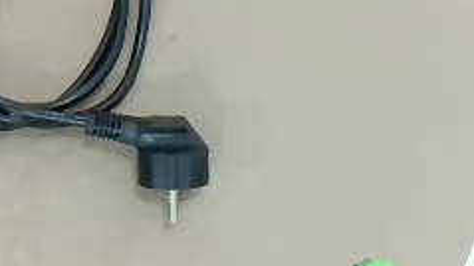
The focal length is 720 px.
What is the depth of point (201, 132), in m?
0.40
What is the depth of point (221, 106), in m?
0.40
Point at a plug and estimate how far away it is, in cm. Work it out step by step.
Pixel: (171, 165)
Opposite edges: (137, 166), (187, 120)
Apparent span = sqrt((187 - 137)^2 + (166 - 120)^2) = 68 px
Physical span ≈ 3.5 cm
Distance from the camera = focal length * physical span / apparent span = 720 * 3.5 / 68 = 37.1 cm
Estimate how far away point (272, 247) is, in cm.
37.8
